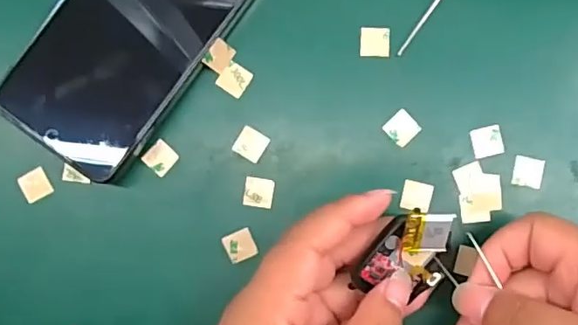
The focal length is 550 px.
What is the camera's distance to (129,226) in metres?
0.31

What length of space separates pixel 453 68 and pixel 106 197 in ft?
0.65

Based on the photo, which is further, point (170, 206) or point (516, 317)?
point (170, 206)

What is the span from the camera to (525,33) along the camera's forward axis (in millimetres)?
288

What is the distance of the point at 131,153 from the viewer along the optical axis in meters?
0.30

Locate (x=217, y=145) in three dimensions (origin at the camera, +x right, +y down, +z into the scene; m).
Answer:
(-0.038, -0.009, 0.302)

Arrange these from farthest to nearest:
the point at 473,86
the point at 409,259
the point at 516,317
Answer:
the point at 473,86
the point at 409,259
the point at 516,317

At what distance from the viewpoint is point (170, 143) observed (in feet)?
1.00

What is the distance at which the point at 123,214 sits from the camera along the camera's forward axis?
0.31 m

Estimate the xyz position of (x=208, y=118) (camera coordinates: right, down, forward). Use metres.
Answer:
(-0.043, -0.024, 0.303)

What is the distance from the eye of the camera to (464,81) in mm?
290

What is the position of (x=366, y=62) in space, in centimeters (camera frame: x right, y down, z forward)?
(4.2, -5.4, 29.7)

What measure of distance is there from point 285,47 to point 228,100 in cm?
4.2

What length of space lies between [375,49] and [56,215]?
195 mm

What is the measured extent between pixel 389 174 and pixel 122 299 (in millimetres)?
161

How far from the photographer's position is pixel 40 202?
0.31 metres

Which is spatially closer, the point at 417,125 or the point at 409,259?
the point at 409,259

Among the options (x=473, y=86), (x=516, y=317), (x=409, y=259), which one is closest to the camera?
(x=516, y=317)

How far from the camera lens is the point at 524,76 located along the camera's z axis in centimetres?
28.8

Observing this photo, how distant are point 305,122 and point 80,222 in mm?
134

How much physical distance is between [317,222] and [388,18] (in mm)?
127

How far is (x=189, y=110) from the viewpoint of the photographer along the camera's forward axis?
11.98 inches

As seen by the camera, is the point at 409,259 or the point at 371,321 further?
the point at 409,259
